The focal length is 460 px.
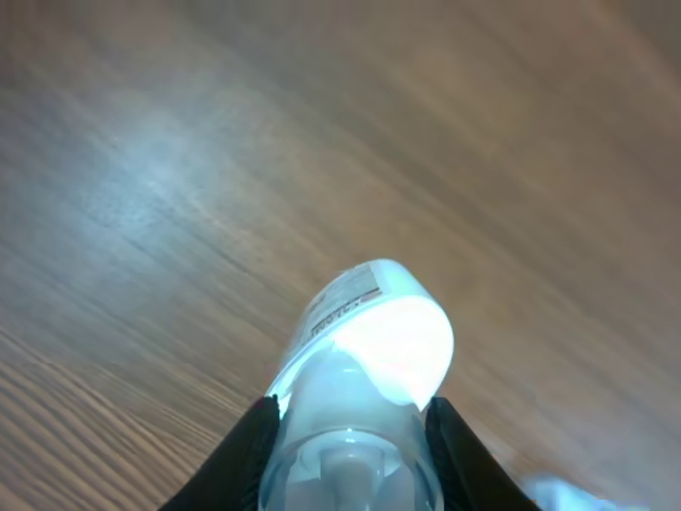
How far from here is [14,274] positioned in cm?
27.9

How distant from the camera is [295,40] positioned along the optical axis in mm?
331

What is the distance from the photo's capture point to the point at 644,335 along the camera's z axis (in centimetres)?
37.5

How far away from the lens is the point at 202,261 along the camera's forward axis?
302 millimetres

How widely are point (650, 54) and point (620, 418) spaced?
0.32 metres

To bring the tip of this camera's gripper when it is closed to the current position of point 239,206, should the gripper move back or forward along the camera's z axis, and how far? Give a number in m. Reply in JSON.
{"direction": "forward", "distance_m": 0.215}

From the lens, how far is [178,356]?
29.4 centimetres

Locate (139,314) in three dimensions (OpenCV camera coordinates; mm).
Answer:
(-125, 37, 291)

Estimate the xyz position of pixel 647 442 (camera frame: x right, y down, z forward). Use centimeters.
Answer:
(25.3, 15.4, 36.6)

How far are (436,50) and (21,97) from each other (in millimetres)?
286

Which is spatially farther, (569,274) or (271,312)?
(569,274)

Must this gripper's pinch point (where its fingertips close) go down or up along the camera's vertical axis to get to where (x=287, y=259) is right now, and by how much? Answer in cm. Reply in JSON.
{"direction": "up", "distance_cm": 3.2}

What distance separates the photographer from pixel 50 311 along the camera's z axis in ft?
0.92

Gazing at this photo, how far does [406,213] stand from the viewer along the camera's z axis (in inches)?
13.31

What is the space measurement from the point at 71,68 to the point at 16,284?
5.46 inches

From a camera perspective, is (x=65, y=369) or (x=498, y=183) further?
(x=498, y=183)

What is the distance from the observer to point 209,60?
12.45 inches

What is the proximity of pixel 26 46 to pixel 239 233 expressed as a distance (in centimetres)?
17.4

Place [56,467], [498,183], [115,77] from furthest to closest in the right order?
[498,183] > [115,77] > [56,467]

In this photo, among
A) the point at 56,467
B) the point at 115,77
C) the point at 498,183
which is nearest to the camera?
the point at 56,467

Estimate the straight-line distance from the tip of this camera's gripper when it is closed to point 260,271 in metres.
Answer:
0.22

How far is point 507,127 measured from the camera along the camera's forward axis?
36.3cm

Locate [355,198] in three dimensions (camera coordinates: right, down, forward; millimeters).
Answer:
(11, -41, 330)

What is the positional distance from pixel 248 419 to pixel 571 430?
0.35 meters

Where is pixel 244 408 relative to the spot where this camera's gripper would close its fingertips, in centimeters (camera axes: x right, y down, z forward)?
(-6.4, 6.5, 20.4)

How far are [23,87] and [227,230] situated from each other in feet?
0.49
